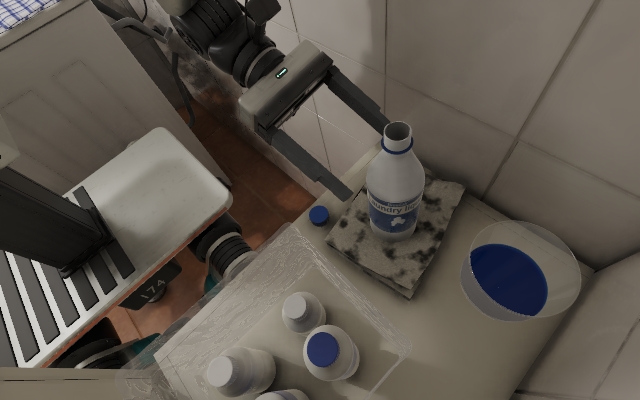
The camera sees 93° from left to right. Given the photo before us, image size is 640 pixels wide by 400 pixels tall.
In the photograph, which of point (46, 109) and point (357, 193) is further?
point (46, 109)

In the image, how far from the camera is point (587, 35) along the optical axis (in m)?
0.26

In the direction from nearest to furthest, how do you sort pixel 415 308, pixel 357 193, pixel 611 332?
1. pixel 611 332
2. pixel 415 308
3. pixel 357 193

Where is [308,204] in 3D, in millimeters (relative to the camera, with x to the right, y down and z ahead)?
(-49, 19, 1308)

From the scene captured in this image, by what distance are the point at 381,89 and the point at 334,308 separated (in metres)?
0.35

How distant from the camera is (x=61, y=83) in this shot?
0.76 metres

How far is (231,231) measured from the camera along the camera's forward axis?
28.61 inches

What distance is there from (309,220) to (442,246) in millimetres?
220

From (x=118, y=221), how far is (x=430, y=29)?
717 millimetres

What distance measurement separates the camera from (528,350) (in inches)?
15.47

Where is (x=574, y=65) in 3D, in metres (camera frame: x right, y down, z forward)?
(0.232, -0.123, 0.280)

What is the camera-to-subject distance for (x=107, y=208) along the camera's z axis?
71.8cm

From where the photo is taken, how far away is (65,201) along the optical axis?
632 mm

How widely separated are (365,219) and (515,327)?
249 mm

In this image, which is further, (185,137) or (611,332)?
(185,137)

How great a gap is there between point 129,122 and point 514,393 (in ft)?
3.58

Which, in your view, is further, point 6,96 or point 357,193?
point 6,96

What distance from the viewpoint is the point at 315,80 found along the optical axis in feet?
1.28

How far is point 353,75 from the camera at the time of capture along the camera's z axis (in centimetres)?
53.0

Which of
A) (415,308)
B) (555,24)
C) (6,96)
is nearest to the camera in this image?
(555,24)

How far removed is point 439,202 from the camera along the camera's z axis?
19.36 inches

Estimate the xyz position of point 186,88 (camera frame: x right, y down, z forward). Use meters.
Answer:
(-0.749, -0.626, 1.723)

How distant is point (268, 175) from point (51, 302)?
914mm
